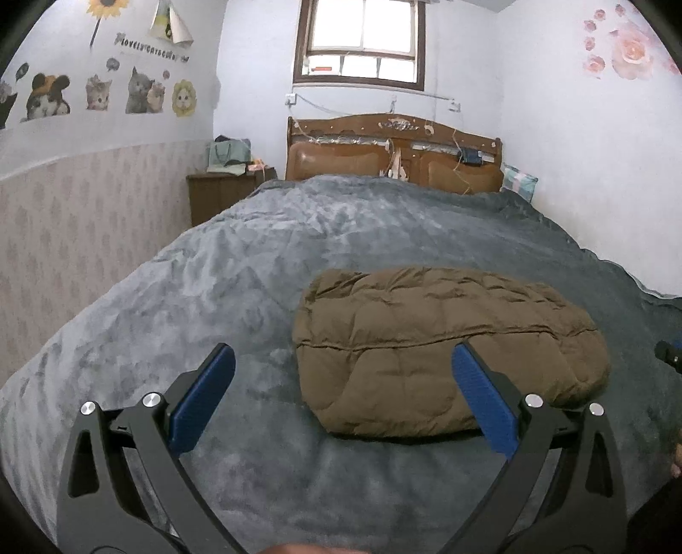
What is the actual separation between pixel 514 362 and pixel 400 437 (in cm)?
16.3

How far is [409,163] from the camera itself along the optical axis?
6.387ft

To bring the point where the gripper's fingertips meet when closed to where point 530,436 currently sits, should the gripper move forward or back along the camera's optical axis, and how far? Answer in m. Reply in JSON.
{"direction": "back", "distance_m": 0.085}

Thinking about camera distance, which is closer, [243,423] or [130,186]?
[243,423]

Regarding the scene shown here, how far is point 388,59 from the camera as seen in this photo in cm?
176.1

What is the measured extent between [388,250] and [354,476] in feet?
2.060

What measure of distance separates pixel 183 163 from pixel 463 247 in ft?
6.700

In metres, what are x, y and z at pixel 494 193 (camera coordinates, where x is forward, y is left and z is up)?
(1.719, -1.205, 0.620)

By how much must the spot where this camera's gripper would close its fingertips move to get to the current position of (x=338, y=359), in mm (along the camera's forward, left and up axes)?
(156, 2, -64)

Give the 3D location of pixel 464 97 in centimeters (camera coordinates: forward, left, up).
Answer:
(175.6, -112.0, 158.3)

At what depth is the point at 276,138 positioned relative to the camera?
81.05 inches

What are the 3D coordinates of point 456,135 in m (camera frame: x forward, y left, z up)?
(1.883, -1.009, 1.196)

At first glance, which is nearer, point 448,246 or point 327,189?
point 448,246

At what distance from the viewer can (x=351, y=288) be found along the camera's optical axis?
1.322 feet

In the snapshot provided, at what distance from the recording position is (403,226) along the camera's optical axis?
1017 millimetres

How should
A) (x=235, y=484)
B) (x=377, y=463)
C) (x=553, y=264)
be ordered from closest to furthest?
1. (x=235, y=484)
2. (x=377, y=463)
3. (x=553, y=264)

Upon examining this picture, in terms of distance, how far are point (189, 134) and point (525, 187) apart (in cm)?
268.5

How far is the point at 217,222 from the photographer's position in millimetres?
861

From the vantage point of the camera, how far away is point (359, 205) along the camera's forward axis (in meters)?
1.254

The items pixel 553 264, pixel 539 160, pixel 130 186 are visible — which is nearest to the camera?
pixel 553 264

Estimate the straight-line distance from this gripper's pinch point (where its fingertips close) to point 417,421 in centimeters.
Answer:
17.2

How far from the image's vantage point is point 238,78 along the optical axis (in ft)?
5.937

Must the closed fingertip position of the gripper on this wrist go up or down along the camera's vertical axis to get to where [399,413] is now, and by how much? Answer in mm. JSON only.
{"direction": "down", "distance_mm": 109}

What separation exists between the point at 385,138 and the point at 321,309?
6.681 feet

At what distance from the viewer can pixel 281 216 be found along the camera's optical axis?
957 mm

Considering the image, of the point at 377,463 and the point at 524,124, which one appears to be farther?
the point at 524,124

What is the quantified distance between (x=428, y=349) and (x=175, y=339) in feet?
1.154
